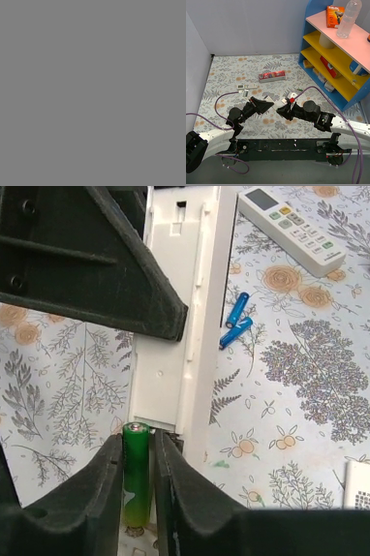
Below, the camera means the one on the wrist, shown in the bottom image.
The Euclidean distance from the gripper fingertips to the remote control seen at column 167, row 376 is 3 centimeters.
